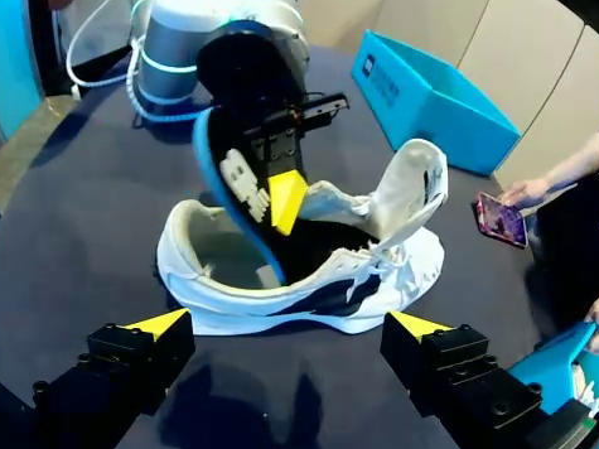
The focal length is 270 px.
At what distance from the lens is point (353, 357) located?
23.4cm

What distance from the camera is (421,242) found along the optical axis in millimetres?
254

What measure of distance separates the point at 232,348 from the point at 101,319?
134 millimetres

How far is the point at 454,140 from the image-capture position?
0.431m

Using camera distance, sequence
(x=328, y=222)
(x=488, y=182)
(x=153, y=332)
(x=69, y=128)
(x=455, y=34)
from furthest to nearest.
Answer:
(x=455, y=34) → (x=488, y=182) → (x=69, y=128) → (x=328, y=222) → (x=153, y=332)

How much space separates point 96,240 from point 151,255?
76 mm

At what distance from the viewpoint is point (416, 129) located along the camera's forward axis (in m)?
0.411

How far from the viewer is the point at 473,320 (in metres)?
0.285

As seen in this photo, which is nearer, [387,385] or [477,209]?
[387,385]

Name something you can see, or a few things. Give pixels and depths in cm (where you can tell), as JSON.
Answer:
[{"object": "insole", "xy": [230, 192], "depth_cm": 13.8}, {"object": "shoe", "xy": [304, 274]}]

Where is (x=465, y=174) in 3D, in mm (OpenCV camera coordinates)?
(364, -106, 491)

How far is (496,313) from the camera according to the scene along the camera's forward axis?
0.984 feet

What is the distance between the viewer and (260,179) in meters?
0.172

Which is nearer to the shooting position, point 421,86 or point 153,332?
point 153,332

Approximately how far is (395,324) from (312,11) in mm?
1904

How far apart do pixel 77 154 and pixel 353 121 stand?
497 millimetres

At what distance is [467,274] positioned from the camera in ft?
1.081

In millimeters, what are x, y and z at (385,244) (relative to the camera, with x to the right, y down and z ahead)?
(59, 14, 176)
